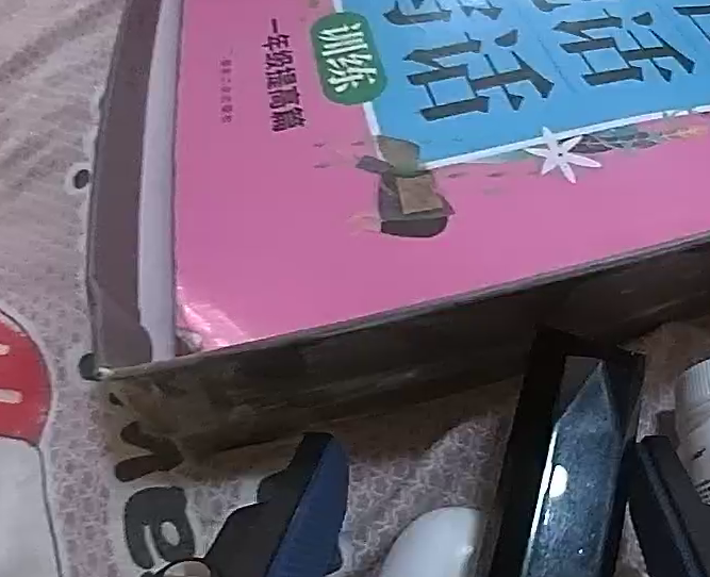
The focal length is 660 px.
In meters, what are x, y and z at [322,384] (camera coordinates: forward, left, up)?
(0.127, 0.007, -0.019)

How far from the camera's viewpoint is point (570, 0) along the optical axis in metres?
0.205

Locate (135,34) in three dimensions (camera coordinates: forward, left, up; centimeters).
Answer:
(18.9, 7.2, 7.8)

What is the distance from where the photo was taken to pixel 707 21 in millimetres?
193

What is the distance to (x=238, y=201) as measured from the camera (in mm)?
174

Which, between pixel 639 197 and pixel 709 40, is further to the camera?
pixel 709 40

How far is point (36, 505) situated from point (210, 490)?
0.043 meters

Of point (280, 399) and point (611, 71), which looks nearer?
point (280, 399)

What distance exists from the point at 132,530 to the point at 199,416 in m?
0.032

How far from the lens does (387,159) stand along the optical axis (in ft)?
0.572

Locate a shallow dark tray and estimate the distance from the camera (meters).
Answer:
[122, 146], 0.162 meters

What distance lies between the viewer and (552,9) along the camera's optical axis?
20.3cm

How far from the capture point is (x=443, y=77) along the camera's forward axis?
191 mm

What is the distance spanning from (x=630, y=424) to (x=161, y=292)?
0.108 metres

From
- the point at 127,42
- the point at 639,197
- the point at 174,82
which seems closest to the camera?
the point at 639,197

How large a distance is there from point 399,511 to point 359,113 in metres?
0.112

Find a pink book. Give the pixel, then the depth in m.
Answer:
(559, 61), 0.187 m

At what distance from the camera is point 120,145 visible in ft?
0.528

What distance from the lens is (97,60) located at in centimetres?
22.7
